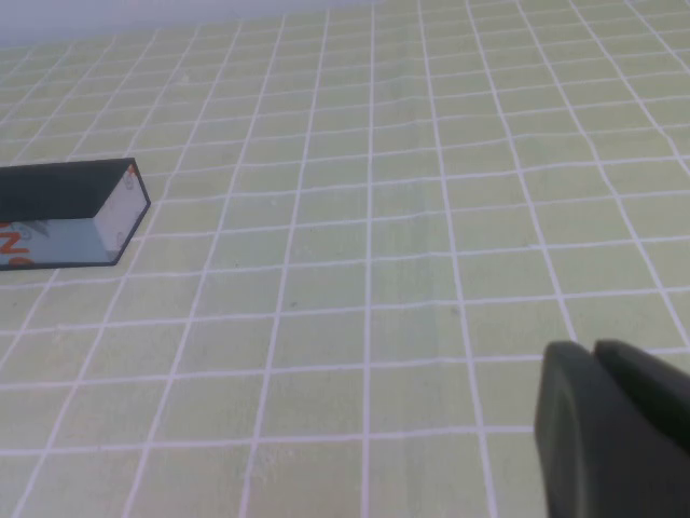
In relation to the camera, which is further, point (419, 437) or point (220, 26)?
point (220, 26)

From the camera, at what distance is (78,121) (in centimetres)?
55.5

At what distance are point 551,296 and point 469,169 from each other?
123mm

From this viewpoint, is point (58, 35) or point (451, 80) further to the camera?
point (58, 35)

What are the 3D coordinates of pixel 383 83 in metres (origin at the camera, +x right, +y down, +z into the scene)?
(0.033, -0.153, 0.529)

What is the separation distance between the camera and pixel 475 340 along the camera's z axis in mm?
309

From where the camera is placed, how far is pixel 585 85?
1.573ft

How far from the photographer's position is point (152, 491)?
0.271 metres

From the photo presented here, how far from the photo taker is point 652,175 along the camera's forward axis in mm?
388

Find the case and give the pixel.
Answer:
(70,212)

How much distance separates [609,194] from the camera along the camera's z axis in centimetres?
38.0

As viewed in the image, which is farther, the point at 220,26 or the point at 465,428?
the point at 220,26

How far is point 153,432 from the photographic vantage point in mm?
294

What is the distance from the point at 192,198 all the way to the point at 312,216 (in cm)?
9.0

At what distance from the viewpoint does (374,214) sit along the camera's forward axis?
39.7 centimetres

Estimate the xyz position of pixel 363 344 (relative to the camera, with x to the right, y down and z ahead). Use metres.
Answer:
(0.010, 0.035, 0.317)

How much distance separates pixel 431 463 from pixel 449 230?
0.153m

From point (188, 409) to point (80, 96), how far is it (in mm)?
405
